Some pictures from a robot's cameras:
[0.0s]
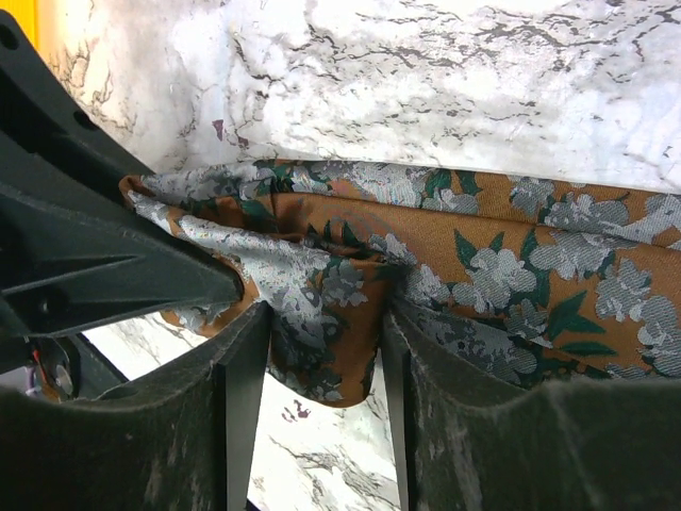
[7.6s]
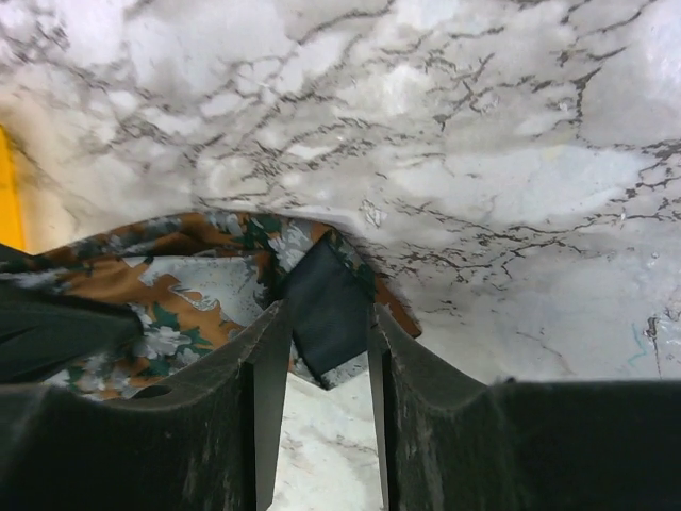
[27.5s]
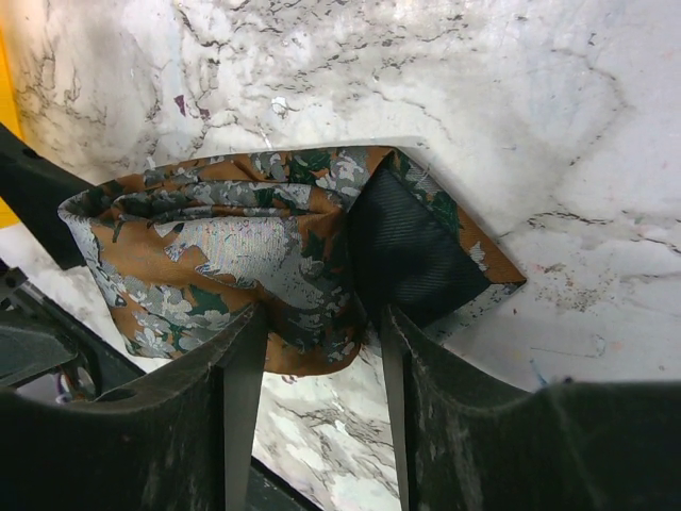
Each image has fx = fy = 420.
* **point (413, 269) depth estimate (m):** 0.14
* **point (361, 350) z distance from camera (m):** 0.17
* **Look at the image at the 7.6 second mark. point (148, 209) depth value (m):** 0.23
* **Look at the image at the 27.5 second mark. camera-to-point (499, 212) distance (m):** 0.12
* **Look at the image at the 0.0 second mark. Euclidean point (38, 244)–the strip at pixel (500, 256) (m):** 0.15
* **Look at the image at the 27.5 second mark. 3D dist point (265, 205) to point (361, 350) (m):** 0.07
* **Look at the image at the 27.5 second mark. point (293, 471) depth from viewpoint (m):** 0.24
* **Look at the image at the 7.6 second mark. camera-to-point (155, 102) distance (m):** 0.20
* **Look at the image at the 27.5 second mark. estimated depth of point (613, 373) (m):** 0.12
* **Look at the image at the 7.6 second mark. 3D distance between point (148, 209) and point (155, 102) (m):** 0.06
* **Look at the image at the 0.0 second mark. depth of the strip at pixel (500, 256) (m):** 0.12
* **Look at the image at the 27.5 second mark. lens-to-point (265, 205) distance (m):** 0.16
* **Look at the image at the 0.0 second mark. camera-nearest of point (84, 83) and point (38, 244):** point (38, 244)
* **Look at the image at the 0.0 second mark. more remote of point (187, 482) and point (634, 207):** point (634, 207)
